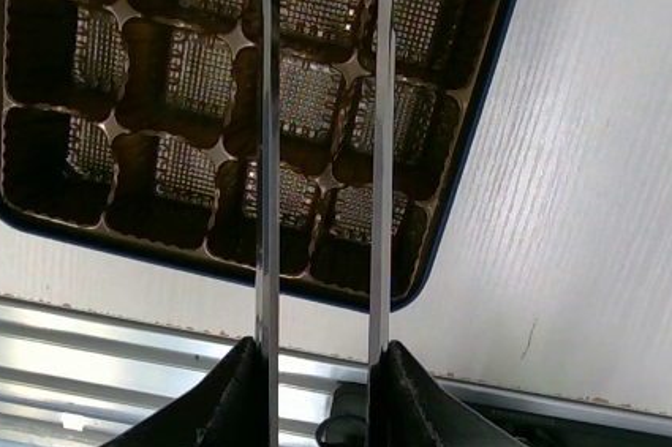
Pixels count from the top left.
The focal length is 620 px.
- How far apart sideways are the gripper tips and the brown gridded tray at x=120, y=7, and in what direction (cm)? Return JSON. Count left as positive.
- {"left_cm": 7.3}
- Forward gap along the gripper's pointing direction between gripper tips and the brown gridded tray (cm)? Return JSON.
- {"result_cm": 13.2}
